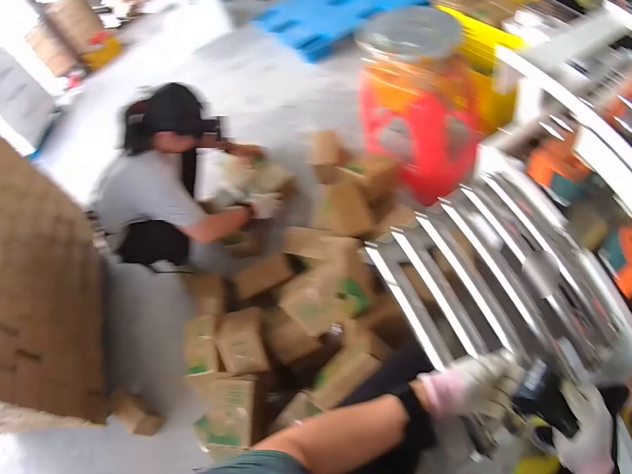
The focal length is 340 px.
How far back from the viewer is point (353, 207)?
1.045 m

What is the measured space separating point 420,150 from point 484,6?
3.744 feet

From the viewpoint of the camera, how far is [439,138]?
106.7 cm

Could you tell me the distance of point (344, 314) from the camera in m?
0.819

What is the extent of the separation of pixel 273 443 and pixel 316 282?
20.32 inches

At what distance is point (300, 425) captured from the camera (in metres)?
0.317

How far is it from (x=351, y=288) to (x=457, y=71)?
72.4 cm

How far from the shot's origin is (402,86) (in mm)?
942

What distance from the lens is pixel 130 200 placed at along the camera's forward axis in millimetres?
1001

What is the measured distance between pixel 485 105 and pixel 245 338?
1.326 metres

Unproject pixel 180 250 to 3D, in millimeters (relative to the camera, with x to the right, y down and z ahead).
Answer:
(-524, 56, 1249)

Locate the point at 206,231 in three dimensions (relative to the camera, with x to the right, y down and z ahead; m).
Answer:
(-0.346, -0.017, 1.044)

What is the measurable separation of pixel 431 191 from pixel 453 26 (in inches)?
22.67

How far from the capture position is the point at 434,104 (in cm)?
92.8

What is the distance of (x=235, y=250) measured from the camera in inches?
49.37

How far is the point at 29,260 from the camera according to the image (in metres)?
0.933

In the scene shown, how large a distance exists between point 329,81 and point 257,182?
2.778 ft

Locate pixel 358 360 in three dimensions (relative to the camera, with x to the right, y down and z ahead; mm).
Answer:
(96, 265, 694)
